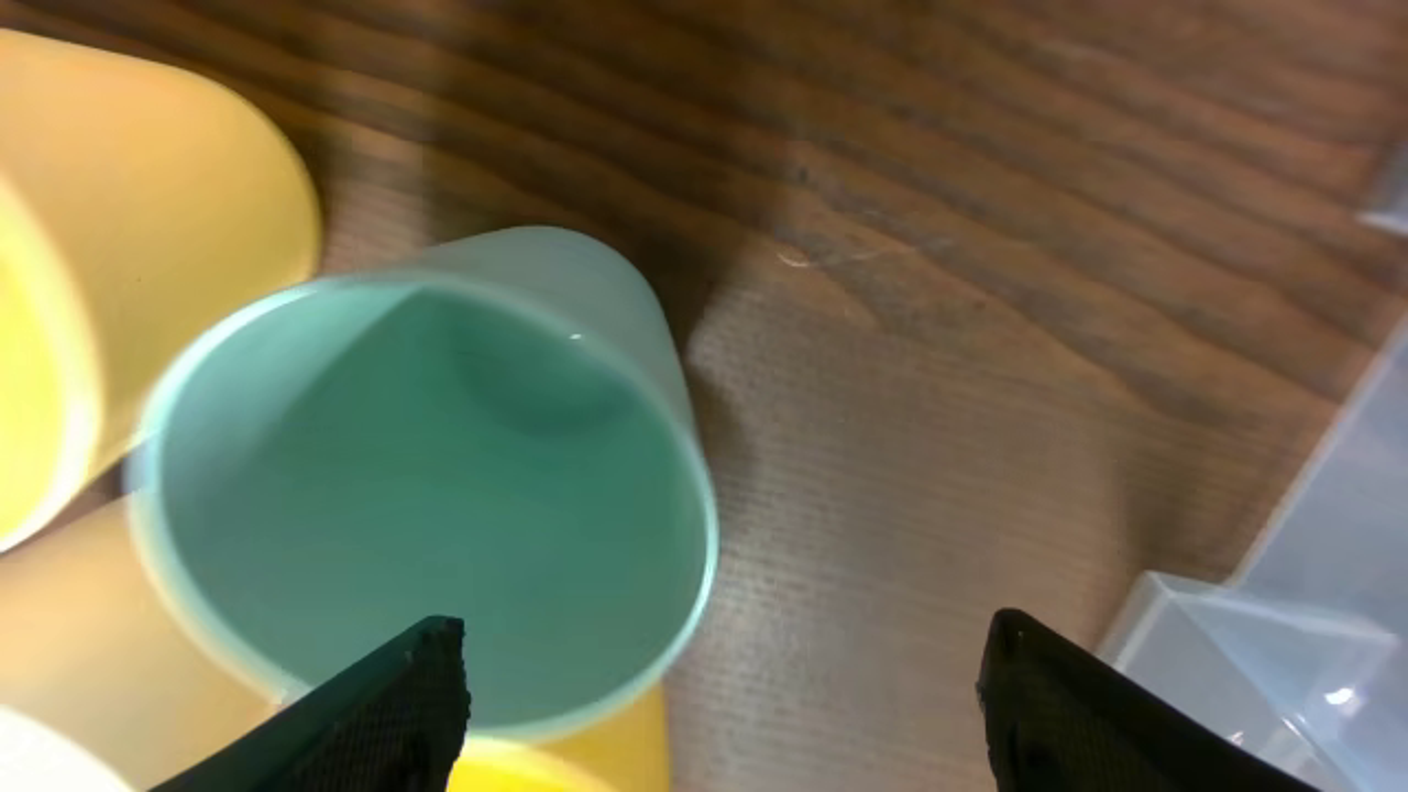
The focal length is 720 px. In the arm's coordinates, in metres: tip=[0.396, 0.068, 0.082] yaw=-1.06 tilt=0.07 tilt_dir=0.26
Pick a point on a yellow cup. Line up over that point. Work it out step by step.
Yellow cup: pixel (159, 205)
Where the gripper would land: (699, 392)
Gap right in the picture ~ -0.080 m
Gap up in the picture ~ 0.054 m
Picture right, in the arm's axes = (cos(yaw), sin(yaw)) = (cos(-1.06), sin(-1.06)) = (0.489, -0.872)
Picture up, in the arm's axes = (-sin(yaw), cos(yaw)) = (0.872, 0.489)
Move = gap right * picture right + gap up * picture up = -0.080 * (0.489, -0.872) + 0.054 * (0.872, 0.489) = (0.008, 0.096) m
Target = tip + move = (0.396, 0.068) + (0.008, 0.096) = (0.404, 0.164) m
Distance to move = sqrt(0.008**2 + 0.096**2) = 0.096 m
Lined up before moving (within 0.02 m)? 0.096 >= 0.02, so no
